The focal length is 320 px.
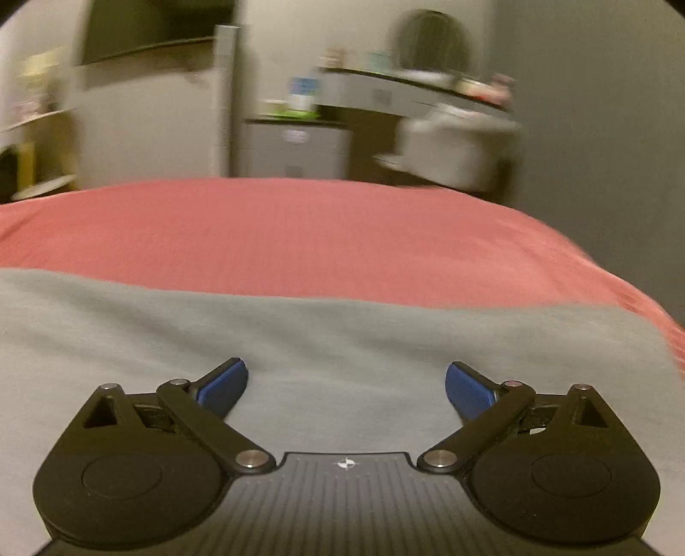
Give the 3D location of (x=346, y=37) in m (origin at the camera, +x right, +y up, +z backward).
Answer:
(-0.017, 1.393, -1.334)

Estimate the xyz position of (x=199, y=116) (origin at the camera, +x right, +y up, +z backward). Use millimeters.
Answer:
(-829, 993, -1450)

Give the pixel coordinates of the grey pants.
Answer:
(299, 337)

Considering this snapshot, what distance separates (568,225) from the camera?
1.013 meters

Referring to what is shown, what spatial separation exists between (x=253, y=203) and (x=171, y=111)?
65.55 inches

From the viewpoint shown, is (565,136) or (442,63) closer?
(565,136)

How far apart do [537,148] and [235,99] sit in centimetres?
143.8

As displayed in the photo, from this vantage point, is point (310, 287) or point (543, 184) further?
point (543, 184)

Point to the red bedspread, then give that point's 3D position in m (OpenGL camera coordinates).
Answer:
[299,235], at (-0.045, 0.054, -0.286)

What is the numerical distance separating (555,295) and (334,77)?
1374 millimetres

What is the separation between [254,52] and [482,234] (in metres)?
1.679

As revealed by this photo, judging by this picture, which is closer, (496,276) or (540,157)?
(496,276)

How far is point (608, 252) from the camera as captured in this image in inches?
32.26

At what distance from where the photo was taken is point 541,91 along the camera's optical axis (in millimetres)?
1039

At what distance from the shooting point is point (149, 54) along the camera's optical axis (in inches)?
46.20

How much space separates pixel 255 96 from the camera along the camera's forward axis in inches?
56.32

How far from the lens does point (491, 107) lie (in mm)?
1317

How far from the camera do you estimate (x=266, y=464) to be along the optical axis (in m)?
0.057

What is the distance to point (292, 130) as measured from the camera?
125.9cm
